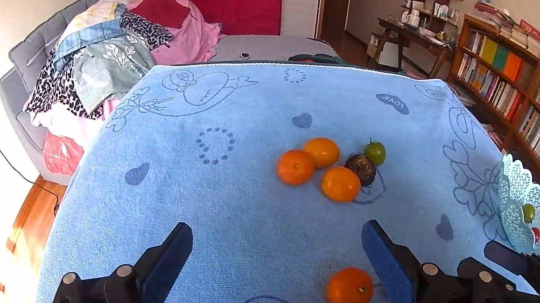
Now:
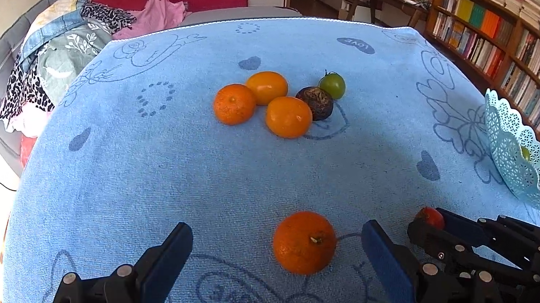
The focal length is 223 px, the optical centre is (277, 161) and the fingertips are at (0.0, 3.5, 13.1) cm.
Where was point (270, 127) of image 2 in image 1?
[324, 191]
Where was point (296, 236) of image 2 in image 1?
[343, 285]
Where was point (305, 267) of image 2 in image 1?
out of view
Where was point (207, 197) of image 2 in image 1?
[273, 250]
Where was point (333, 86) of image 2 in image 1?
[376, 154]
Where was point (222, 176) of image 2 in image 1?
[286, 233]
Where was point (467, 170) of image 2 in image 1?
[477, 230]
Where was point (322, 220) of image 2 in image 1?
[365, 274]
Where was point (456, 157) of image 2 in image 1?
[469, 218]
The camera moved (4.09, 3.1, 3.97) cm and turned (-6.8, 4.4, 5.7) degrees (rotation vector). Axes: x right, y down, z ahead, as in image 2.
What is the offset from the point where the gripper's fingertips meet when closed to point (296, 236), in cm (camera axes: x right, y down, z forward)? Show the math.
Same point in image 1: (343, 285)
Lens distortion: too large to triangulate
Depth ~ 11.9 cm
Right of the camera ~ 1.1 cm
Down from the camera ~ 4.2 cm
From the fingertips = (right, down, depth) - fingertips = (1.1, 4.2, 11.9) - (0.0, 3.5, 13.1) = (1.1, 0.7, -1.2) cm
Between the fingers? yes
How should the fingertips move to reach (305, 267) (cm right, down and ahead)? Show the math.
Same point in image 1: out of view, so can't triangulate
Depth ~ 11.7 cm
Right of the camera ~ 1.7 cm
Down from the camera ~ 6.1 cm
From the fingertips = (right, down, depth) - fingertips = (1.7, 6.1, 11.7) - (0.0, 3.5, 13.1) = (1.7, 2.6, -1.4) cm
Between the fingers? no
